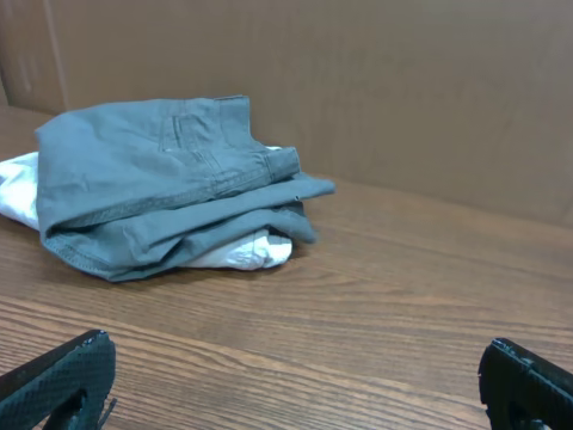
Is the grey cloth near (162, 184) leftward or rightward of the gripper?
Left.
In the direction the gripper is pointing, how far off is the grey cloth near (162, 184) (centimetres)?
27 centimeters.
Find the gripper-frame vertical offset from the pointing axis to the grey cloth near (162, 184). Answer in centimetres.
6 centimeters down.
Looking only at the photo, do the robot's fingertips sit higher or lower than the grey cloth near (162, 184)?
Lower.
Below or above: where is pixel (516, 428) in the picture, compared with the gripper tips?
Below.
